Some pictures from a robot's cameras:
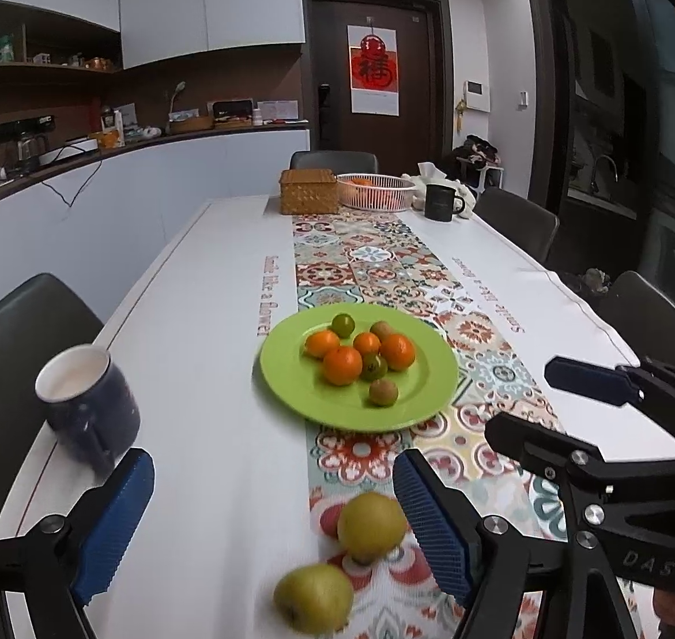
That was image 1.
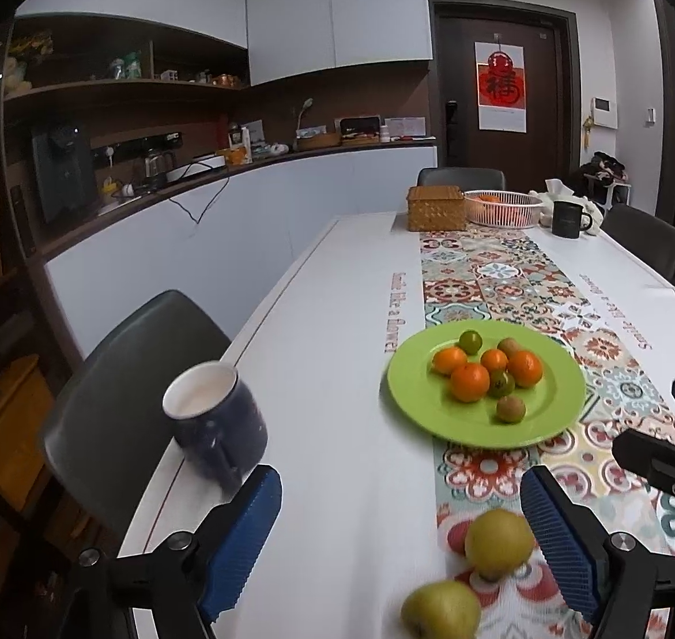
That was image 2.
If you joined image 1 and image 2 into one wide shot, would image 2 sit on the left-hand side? Yes
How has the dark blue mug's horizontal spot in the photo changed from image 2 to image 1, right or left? Left
